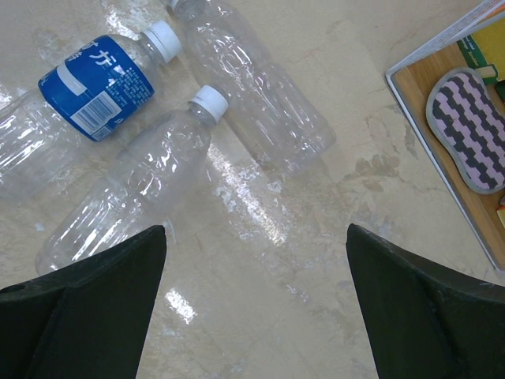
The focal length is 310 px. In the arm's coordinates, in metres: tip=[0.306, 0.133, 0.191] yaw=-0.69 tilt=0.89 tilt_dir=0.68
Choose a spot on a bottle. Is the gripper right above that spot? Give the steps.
Bottle: pixel (151, 174)
Spot straight below the gripper: (217, 210)
Error right in the picture ≈ -0.061 m
Error up in the picture ≈ 0.034 m
Picture right, in the arm's axes = (cos(yaw), sin(yaw)) = (cos(-0.69), sin(-0.69)) = (0.771, -0.637)
Picture up, in the arm's axes = (-sin(yaw), cos(yaw)) = (0.637, 0.771)
Move = error right × picture right + error up × picture up = -0.061 × (0.771, -0.637) + 0.034 × (0.637, 0.771) = (-0.025, 0.065) m
Target = tip + move = (0.306, 0.133) + (-0.025, 0.065) = (0.281, 0.198) m
Length of the move = √((-0.025)² + 0.065²) = 0.070 m
Lined up (within 0.02 m)? 0.070 ≥ 0.02, so no
